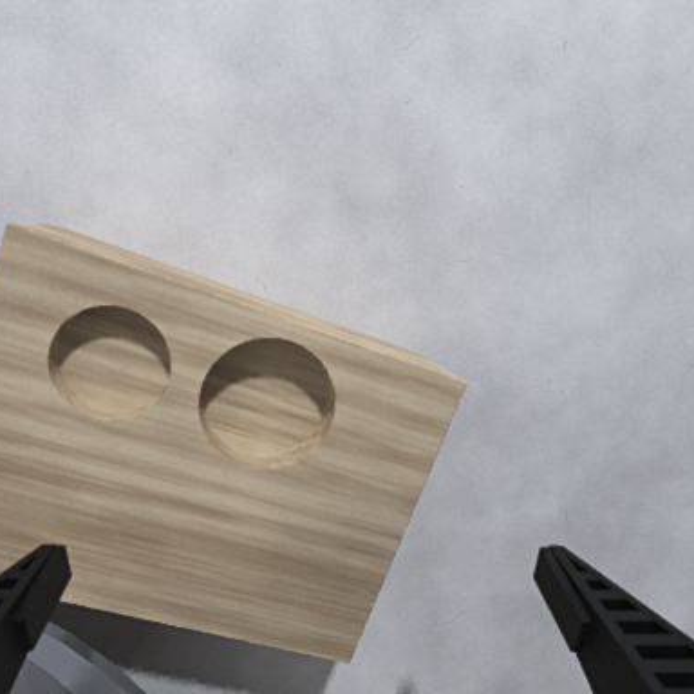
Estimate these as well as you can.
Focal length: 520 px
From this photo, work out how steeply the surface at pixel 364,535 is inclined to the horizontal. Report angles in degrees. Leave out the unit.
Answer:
0
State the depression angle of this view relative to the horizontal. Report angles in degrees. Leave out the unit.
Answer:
73
